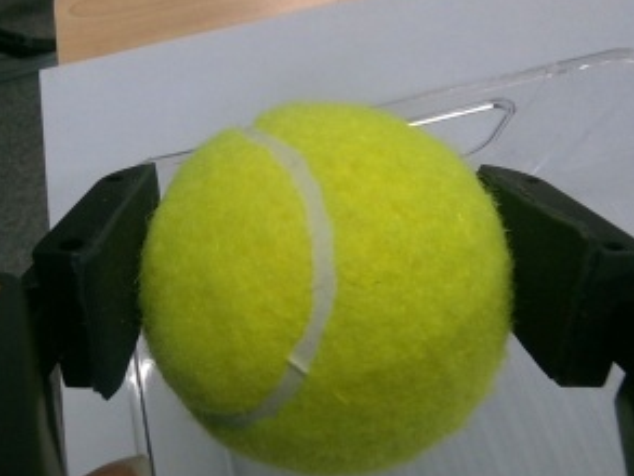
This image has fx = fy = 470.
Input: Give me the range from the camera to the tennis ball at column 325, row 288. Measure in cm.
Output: 7.2
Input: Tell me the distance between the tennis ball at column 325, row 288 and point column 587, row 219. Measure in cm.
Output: 4.9
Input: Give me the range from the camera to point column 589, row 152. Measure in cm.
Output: 21.6
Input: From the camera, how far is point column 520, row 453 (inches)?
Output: 6.6
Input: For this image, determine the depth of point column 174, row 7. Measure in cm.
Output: 28.4
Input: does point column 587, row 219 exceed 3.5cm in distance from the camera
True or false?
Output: True
